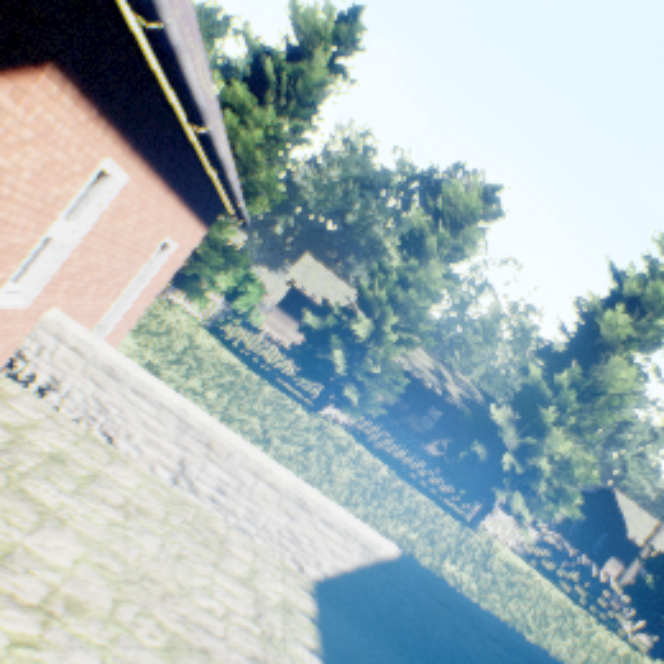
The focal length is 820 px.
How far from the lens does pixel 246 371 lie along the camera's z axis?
27079mm

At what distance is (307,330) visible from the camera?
97.4 feet

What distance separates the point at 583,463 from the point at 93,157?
26.1 m

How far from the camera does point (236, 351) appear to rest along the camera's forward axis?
105ft

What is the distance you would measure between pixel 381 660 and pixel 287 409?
16.4 meters

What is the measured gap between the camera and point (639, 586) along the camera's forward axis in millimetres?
31409

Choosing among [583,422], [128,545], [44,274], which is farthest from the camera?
[583,422]

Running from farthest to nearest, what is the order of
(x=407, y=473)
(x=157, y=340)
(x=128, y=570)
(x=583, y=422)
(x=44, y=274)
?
(x=407, y=473) > (x=583, y=422) > (x=157, y=340) > (x=44, y=274) > (x=128, y=570)

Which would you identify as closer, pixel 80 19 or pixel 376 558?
pixel 80 19

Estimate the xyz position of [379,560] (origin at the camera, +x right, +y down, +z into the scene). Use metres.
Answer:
(0.60, 2.69, 9.37)

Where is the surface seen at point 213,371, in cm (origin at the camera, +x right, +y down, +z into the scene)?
(-271, 106, 2058)

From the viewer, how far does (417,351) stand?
5743 centimetres

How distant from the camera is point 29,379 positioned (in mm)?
9146

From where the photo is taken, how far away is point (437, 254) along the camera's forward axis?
29587 millimetres

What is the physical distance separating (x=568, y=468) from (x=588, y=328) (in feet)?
18.0

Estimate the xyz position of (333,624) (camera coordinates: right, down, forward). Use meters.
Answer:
(0.06, 3.04, 8.31)

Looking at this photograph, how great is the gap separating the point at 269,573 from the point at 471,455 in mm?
21663

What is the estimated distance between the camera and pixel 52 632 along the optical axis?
4911 mm

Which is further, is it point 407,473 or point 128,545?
point 407,473

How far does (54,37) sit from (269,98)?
82.5 feet

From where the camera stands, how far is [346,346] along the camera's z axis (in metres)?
29.2

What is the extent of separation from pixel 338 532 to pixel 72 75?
5679mm

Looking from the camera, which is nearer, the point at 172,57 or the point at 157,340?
the point at 172,57
